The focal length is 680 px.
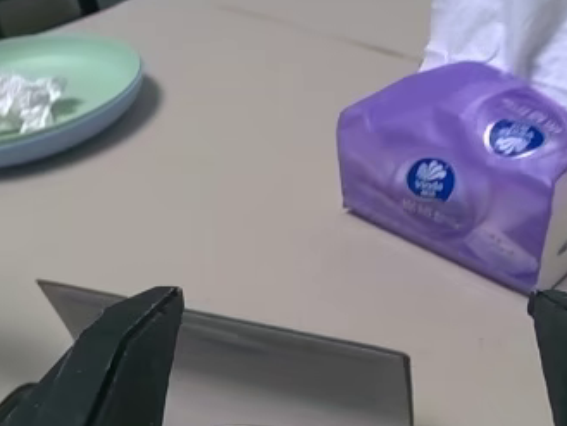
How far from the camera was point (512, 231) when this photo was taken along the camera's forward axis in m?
0.292

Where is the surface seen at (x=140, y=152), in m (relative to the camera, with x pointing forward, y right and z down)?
(0.466, -0.097, -0.041)

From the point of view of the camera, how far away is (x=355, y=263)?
13.39 inches

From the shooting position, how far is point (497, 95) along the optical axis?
0.306 meters

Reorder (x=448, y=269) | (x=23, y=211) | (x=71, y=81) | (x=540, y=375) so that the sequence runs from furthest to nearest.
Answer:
1. (x=71, y=81)
2. (x=23, y=211)
3. (x=448, y=269)
4. (x=540, y=375)

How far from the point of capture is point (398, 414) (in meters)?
0.239

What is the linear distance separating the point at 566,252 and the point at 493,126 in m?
0.067

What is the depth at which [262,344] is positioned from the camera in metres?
0.250

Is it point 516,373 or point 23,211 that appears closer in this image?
point 516,373

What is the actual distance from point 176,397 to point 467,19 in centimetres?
22.0

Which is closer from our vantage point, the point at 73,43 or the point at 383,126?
the point at 383,126

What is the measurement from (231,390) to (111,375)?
7.24 inches

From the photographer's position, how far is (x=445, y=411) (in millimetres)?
258

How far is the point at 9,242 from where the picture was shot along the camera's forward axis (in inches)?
15.44

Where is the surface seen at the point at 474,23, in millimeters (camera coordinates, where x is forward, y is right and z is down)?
(325, 90, -89)

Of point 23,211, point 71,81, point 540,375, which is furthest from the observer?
point 71,81

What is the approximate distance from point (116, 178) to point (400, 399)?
268 millimetres

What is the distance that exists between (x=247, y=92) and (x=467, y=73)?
0.787ft

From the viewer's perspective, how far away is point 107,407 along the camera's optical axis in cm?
8.9

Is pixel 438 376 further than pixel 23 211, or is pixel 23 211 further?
pixel 23 211

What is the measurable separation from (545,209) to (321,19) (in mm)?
414

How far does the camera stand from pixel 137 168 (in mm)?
447

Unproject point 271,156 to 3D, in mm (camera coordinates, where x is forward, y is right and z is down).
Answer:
(440, -8, -36)
